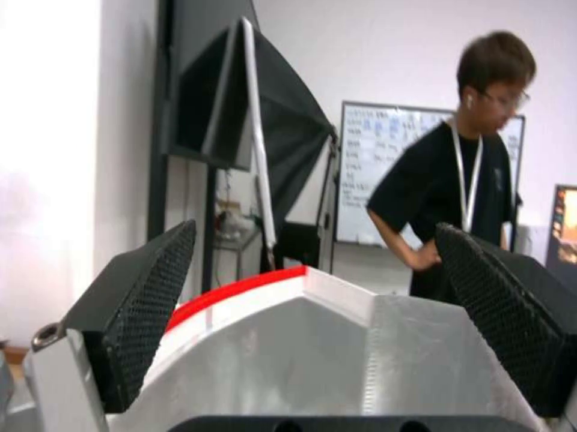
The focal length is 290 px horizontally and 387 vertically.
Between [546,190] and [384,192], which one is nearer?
[384,192]

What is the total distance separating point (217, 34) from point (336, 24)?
1790mm

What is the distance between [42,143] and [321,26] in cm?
223.5

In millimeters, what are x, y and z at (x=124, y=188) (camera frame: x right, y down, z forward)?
(-435, -59, 773)

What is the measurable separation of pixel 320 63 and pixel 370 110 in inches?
20.72

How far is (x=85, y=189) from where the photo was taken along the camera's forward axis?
0.661 metres

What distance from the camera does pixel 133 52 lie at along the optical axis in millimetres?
768

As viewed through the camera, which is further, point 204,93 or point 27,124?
point 204,93

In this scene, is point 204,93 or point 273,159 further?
point 273,159

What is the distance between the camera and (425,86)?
2.401 meters

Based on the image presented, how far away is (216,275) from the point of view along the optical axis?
1718mm

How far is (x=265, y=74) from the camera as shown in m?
1.177

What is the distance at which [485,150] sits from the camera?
3.488 feet

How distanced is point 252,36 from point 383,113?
1.478 metres

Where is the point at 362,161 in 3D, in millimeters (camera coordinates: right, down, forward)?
(589, -337, 2332)

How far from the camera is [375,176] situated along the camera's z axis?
235.1 cm

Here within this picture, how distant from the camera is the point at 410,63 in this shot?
2398 millimetres
